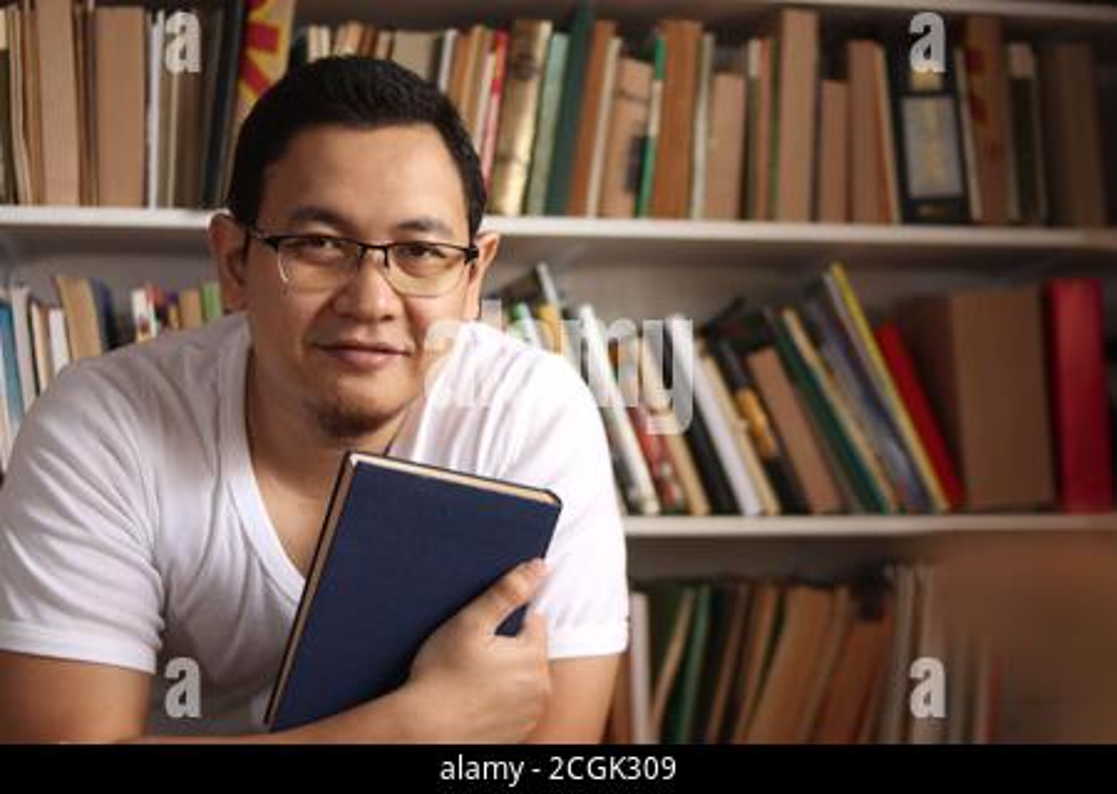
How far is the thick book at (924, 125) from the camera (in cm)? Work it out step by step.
Opposite edges: (926, 27), (943, 224)
Physical size: about 25.7 cm
Size in pixels = sqrt((943 - 926)^2 + (224 - 27)^2) = 198 px
Focal length: about 1240 px
Depth = focal length * physical size / size in pixels = 1240 * 25.7 / 198 = 160.9 cm
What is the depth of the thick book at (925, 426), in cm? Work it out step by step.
Opposite edges: (883, 322), (960, 507)
Physical size: about 25.7 cm
Size in pixels = sqrt((960 - 883)^2 + (507 - 322)^2) = 200 px
Depth = focal length * physical size / size in pixels = 1240 * 25.7 / 200 = 159.3 cm
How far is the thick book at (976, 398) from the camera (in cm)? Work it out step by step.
Opposite edges: (968, 290), (986, 510)
Physical size: about 27.9 cm
Size in pixels = sqrt((986 - 968)^2 + (510 - 290)^2) = 221 px
Depth = focal length * physical size / size in pixels = 1240 * 27.9 / 221 = 156.5 cm
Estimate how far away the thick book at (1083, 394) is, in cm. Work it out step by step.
Opposite edges: (1071, 277), (1088, 511)
Physical size: about 29.4 cm
Size in pixels = sqrt((1088 - 1071)^2 + (511 - 277)^2) = 235 px
Depth = focal length * physical size / size in pixels = 1240 * 29.4 / 235 = 155.1 cm
